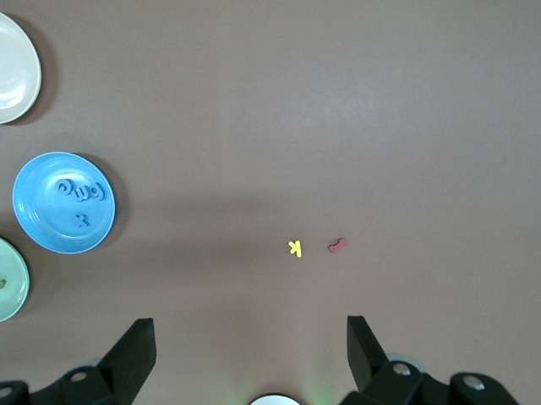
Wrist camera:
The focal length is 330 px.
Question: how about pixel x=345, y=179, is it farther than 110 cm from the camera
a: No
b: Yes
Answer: a

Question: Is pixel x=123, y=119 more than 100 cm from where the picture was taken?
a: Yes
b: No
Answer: b

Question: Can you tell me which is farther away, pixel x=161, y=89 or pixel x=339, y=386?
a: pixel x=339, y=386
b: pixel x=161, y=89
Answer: a

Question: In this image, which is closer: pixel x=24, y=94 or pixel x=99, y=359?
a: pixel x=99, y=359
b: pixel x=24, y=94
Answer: b

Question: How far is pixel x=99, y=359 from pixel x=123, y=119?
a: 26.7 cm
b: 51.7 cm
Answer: b

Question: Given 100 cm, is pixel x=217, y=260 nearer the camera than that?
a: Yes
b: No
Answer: a

